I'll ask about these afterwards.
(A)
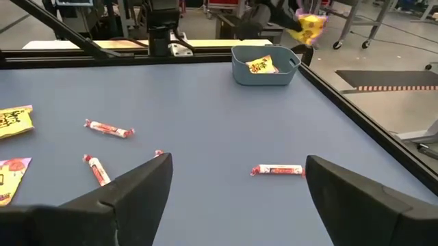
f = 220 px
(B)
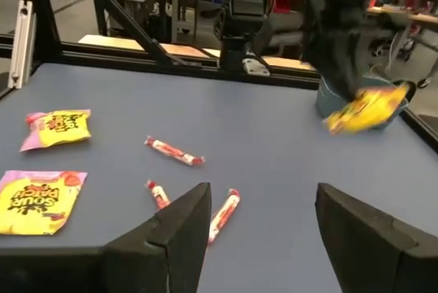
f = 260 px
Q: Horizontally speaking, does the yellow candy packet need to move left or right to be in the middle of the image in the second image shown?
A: right
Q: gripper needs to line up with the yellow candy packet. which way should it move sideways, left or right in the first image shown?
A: right
